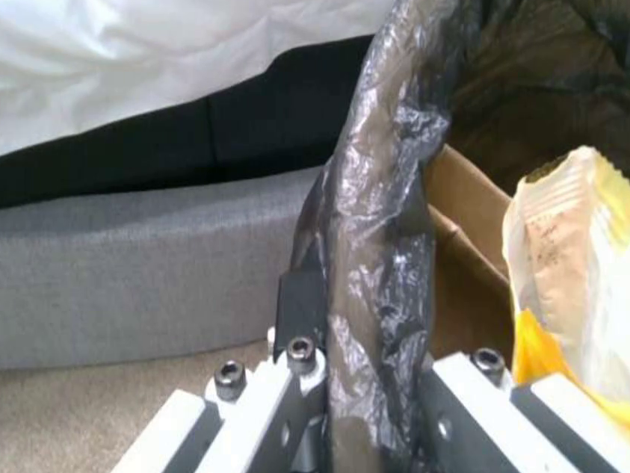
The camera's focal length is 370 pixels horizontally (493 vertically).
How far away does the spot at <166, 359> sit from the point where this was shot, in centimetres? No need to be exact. I'd say 44cm.
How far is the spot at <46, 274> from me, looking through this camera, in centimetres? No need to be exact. Somewhere near 33cm.
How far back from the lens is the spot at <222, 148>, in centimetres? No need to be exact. Around 35cm.
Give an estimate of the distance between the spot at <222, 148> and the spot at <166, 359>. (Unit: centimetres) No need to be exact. About 22cm, straight-line.
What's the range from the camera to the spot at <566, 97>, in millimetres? That's 166mm.
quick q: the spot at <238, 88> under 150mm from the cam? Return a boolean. false
